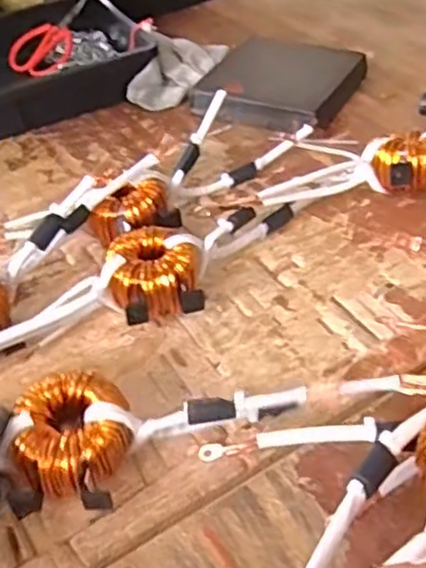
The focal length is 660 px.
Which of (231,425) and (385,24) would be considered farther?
(385,24)

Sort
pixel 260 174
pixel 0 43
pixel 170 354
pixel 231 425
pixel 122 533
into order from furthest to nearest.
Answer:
pixel 0 43 → pixel 260 174 → pixel 170 354 → pixel 231 425 → pixel 122 533

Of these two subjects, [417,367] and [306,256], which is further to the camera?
[306,256]

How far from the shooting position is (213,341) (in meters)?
0.53

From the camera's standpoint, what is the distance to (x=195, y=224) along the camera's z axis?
2.160 ft

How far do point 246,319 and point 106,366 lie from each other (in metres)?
0.12

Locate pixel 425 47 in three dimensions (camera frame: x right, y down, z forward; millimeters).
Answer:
(277, -308, 870)

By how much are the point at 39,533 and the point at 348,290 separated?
309 millimetres

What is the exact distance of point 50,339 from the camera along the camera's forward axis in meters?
0.54

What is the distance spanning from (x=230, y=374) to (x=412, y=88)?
0.49 m

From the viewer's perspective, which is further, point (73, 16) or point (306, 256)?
point (73, 16)

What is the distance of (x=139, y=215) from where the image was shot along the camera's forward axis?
593 mm

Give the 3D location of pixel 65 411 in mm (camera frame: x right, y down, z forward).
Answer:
(-101, 87, 447)

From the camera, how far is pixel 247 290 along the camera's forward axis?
57.0cm

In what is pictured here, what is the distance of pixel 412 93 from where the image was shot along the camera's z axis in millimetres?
799

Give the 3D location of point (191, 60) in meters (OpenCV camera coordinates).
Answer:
(-0.027, -0.281, 0.834)

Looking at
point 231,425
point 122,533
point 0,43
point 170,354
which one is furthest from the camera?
point 0,43

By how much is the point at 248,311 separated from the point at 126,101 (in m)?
0.38

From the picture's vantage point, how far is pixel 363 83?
0.82 meters

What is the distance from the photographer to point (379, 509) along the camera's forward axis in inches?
16.42

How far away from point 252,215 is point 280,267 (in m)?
0.05

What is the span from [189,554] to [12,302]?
26.4cm

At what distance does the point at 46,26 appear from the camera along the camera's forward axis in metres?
0.92
